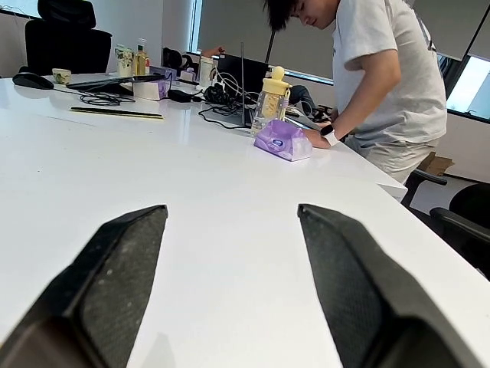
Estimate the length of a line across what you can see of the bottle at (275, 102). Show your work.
Actual span ~ 7.9 cm
Edges: (258, 98), (286, 106)
Apparent span = sqrt((286 - 258)**2 + (106 - 98)**2) = 29 px
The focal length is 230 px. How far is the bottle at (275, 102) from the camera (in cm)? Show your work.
Distance = focal length * actual span / apparent span = 230 * 7.9 / 29 = 62.7 cm
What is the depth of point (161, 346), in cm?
13.6
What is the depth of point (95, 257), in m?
0.06
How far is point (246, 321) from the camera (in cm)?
16.0
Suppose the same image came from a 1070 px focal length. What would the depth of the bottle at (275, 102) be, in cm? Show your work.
Distance = focal length * actual span / apparent span = 1070 * 7.9 / 29 = 291.5 cm
